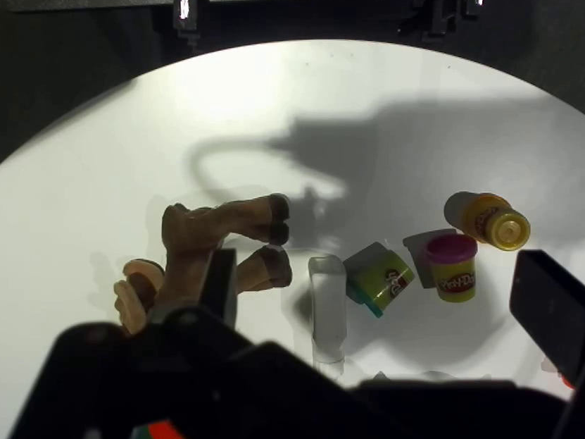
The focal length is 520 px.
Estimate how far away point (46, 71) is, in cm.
121.6
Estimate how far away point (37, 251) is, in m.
0.542
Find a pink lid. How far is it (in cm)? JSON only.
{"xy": [450, 248], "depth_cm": 49.1}
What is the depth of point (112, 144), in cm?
51.9
